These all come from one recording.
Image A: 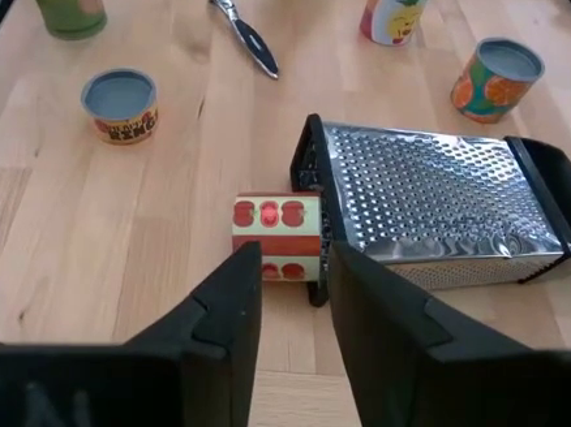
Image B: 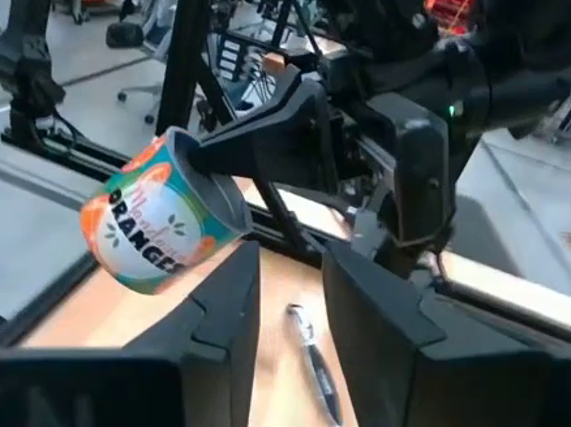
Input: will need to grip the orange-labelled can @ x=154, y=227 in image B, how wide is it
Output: It measures about 7.4 centimetres.
